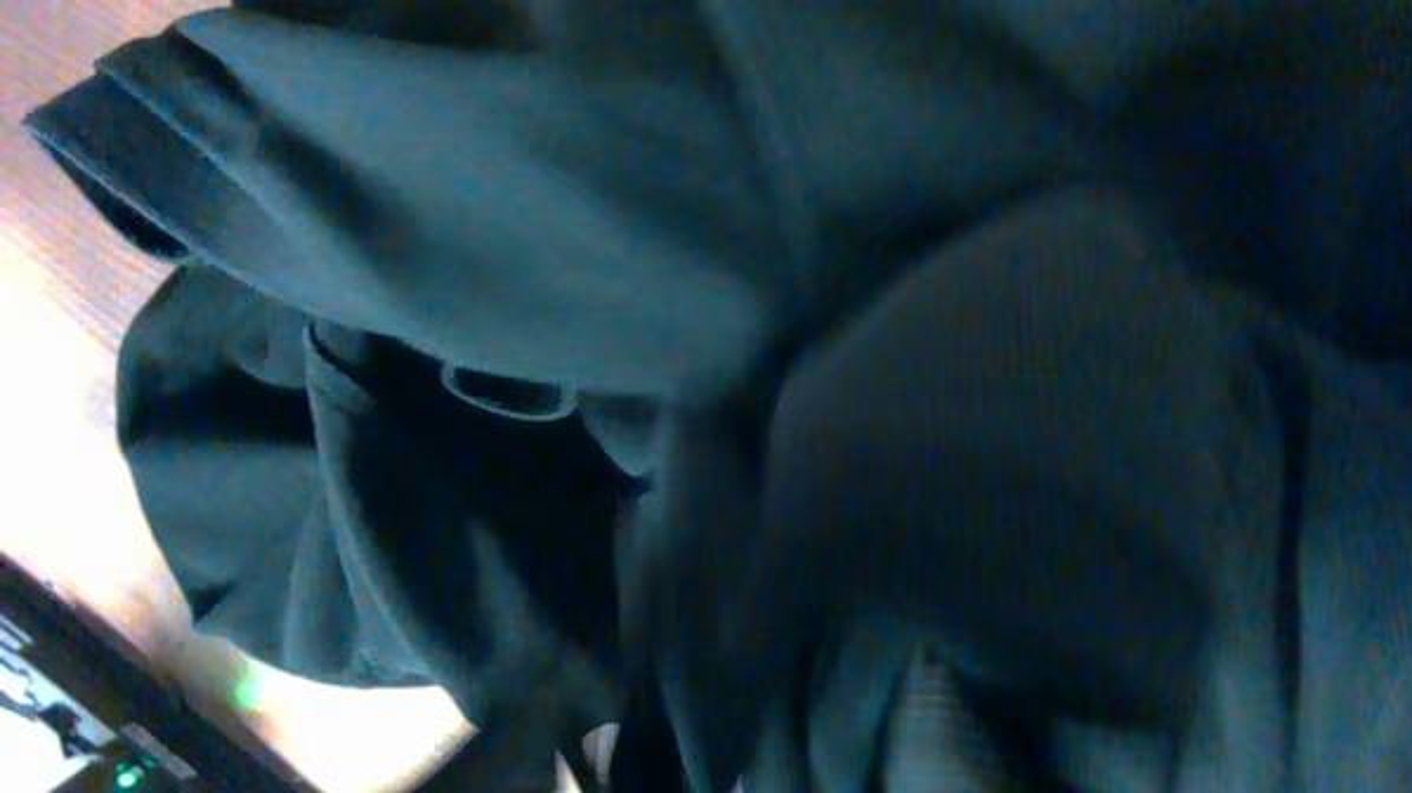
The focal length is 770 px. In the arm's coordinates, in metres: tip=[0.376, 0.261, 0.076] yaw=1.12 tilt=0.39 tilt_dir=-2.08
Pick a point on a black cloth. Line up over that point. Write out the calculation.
Black cloth: at (995, 539)
Where the gripper would land: (795, 619)
Offset right in the image: about 0.025 m
Offset up in the image: about 0.012 m
Image right, in the arm's axes = (cos(yaw), sin(yaw)) = (cos(1.12), sin(1.12)) = (0.436, 0.900)
Image up, in the arm's axes = (-sin(yaw), cos(yaw)) = (-0.900, 0.436)
Move = offset right * image right + offset up * image up = 0.025 * (0.436, 0.900) + 0.012 * (-0.900, 0.436) = (0.000, 0.028) m
New position = tip + move = (0.376, 0.261) + (0.000, 0.028) = (0.376, 0.289) m
Distance to move = sqrt(0.000^2 + 0.028^2) = 0.028 m
Lined up before the move (within 0.02 m)? 0.028 >= 0.02, so no
